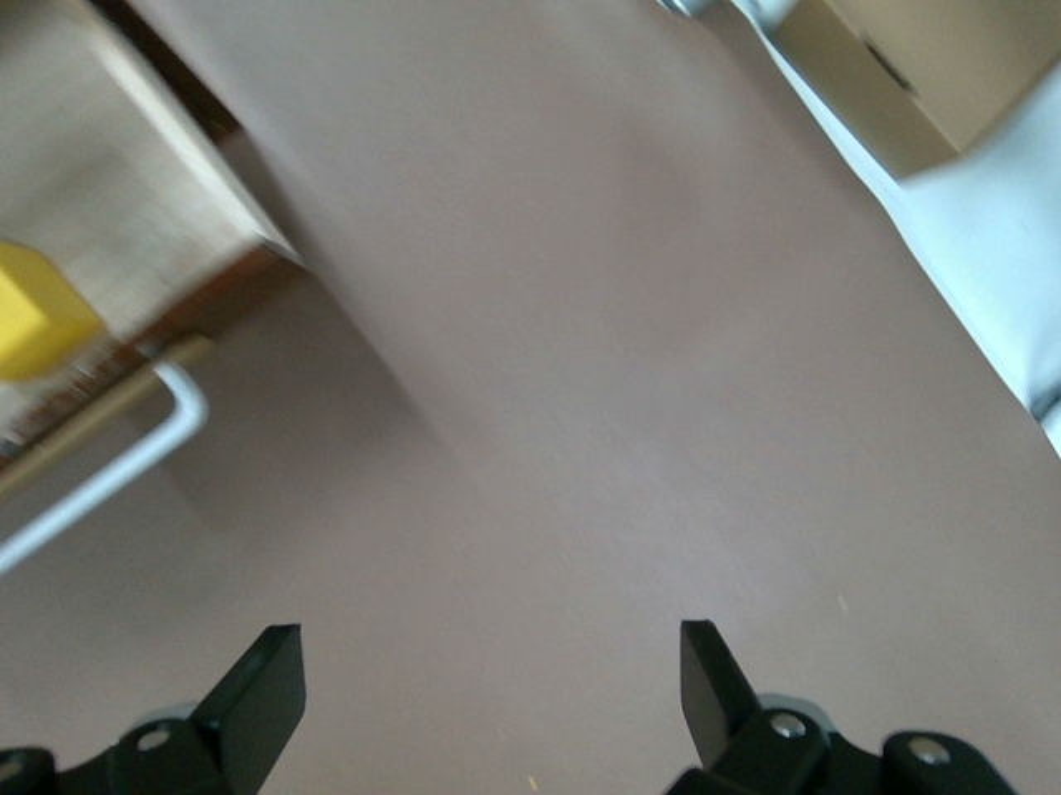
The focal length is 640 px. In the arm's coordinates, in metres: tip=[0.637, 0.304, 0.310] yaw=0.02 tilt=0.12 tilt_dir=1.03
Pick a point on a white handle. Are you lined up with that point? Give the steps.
White handle: at (189, 414)
Spot straight below the gripper: (489, 474)
Gap right in the image ≈ -0.155 m
Gap up in the image ≈ 0.051 m
Image right, in the arm's axes = (cos(yaw), sin(yaw)) = (cos(0.02), sin(0.02)) = (1.000, 0.020)
Image up, in the arm's axes = (-sin(yaw), cos(yaw)) = (-0.020, 1.000)
Move = gap right × image right + gap up × image up = -0.155 × (1.000, 0.020) + 0.051 × (-0.020, 1.000) = (-0.156, 0.048) m
Goal = tip + move = (0.637, 0.304) + (-0.156, 0.048) = (0.481, 0.352) m
Distance to move = √((-0.156)² + 0.048²) = 0.163 m
Lined up (within 0.02 m)? 0.163 ≥ 0.02, so no
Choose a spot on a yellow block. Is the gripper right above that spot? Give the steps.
Yellow block: at (45, 322)
Spot straight below the gripper: (489, 474)
Gap right in the image ≈ -0.209 m
Gap up in the image ≈ 0.097 m
Image right, in the arm's axes = (cos(yaw), sin(yaw)) = (cos(0.02), sin(0.02)) = (1.000, 0.020)
Image up, in the arm's axes = (-sin(yaw), cos(yaw)) = (-0.020, 1.000)
Move = gap right × image right + gap up × image up = -0.209 × (1.000, 0.020) + 0.097 × (-0.020, 1.000) = (-0.211, 0.093) m
Goal = tip + move = (0.637, 0.304) + (-0.211, 0.093) = (0.426, 0.397) m
Distance to move = √((-0.211)² + 0.093²) = 0.231 m
Lined up (within 0.02 m)? 0.231 ≥ 0.02, so no
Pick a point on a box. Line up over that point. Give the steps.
Box: at (922, 75)
Spot straight below the gripper: (489, 474)
Gap right in the image ≈ 0.275 m
Gap up in the image ≈ 0.260 m
Image right, in the arm's axes = (cos(yaw), sin(yaw)) = (cos(0.02), sin(0.02)) = (1.000, 0.020)
Image up, in the arm's axes = (-sin(yaw), cos(yaw)) = (-0.020, 1.000)
Move = gap right × image right + gap up × image up = 0.275 × (1.000, 0.020) + 0.260 × (-0.020, 1.000) = (0.270, 0.266) m
Goal = tip + move = (0.637, 0.304) + (0.270, 0.266) = (0.907, 0.570) m
Distance to move = √(0.270² + 0.266²) = 0.379 m
Already lined up (within 0.02 m)? 0.379 ≥ 0.02, so no
